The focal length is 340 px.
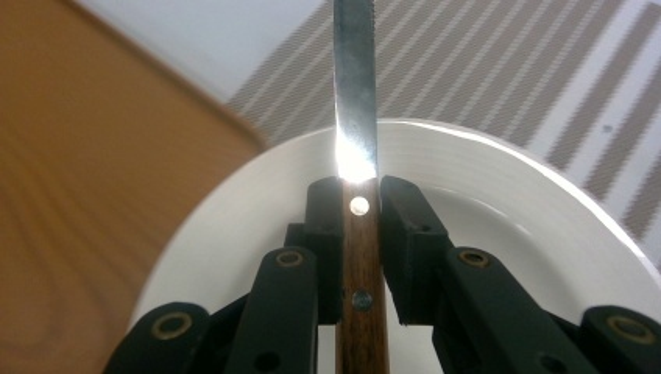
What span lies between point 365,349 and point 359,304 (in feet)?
0.034

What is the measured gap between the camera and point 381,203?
0.307 ft

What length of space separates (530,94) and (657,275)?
0.352ft

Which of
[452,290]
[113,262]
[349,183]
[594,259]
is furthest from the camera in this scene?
[113,262]

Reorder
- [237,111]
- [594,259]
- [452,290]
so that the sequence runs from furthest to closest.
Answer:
1. [237,111]
2. [594,259]
3. [452,290]

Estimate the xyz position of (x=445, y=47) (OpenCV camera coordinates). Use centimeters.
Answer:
(7.0, -8.4, 20.5)

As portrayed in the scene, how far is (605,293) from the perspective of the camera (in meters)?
0.132

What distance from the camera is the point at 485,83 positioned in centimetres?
19.6

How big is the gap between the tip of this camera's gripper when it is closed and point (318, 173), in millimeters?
42

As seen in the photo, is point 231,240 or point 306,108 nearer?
point 231,240

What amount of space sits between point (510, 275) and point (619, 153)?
16.9 centimetres

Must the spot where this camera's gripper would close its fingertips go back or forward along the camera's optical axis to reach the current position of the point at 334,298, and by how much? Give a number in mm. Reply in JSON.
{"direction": "back", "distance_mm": 34}

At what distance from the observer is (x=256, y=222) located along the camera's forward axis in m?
0.145

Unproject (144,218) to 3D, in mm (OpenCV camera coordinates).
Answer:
(-97, 17, 177)

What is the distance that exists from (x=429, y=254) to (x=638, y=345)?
0.035m

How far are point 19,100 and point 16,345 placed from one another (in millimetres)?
139

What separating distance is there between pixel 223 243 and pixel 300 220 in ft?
0.110

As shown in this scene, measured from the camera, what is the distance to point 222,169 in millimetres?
183

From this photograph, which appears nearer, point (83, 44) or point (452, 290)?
point (452, 290)

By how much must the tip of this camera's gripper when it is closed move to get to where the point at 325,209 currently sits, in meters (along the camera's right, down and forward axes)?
(-0.010, -0.001, -0.027)

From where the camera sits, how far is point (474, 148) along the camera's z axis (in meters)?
0.146

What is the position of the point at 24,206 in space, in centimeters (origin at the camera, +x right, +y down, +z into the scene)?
(-16.5, 1.1, 18.2)

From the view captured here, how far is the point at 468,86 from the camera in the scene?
196 mm

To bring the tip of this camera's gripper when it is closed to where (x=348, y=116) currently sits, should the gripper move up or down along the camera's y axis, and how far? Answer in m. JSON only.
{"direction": "up", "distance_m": 0.026}

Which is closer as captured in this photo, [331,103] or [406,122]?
[406,122]

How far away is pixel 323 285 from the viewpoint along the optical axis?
0.254ft

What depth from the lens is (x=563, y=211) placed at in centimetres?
13.8
